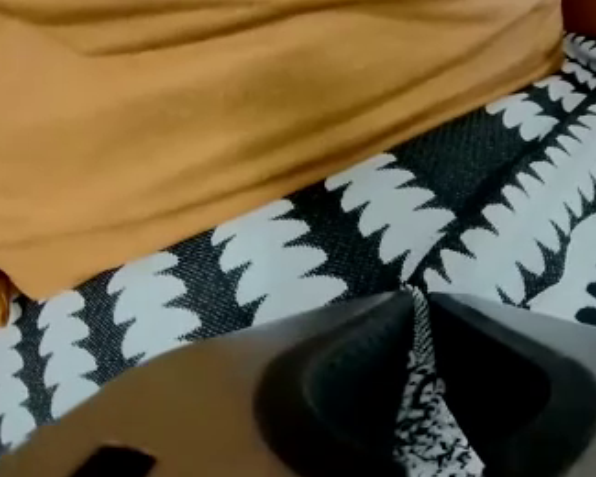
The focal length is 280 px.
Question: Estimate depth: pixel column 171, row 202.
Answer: 13.5 cm

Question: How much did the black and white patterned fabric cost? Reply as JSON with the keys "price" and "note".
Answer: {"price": null, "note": "The photo doesn't show what the fabric cost, so I can't tell."}

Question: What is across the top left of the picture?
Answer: A mustard-orange cloth

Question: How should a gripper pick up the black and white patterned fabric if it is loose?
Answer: Pinch a fold and lift gently

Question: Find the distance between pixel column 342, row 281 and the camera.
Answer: 13.2 cm

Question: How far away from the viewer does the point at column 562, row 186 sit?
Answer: 10.7 cm

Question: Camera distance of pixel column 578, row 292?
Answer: 9.4 cm

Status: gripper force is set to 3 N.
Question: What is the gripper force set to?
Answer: The gripper force is set to 3 N.

